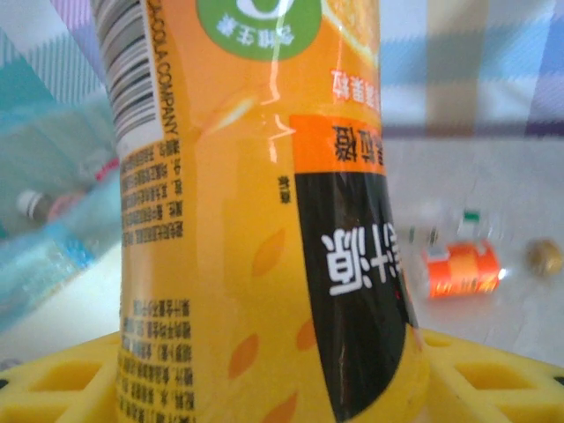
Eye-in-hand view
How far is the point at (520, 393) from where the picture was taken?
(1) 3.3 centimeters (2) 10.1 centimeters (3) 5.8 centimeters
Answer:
(3) 5.8 centimeters
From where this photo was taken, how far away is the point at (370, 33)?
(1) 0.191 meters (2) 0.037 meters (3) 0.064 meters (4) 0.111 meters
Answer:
(3) 0.064 meters
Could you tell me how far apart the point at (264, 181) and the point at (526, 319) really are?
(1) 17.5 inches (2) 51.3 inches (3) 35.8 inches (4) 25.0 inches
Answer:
(1) 17.5 inches
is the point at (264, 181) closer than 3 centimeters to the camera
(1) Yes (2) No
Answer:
(2) No
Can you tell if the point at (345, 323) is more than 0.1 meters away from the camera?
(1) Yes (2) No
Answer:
(2) No
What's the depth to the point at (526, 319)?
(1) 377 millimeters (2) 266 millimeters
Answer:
(1) 377 millimeters
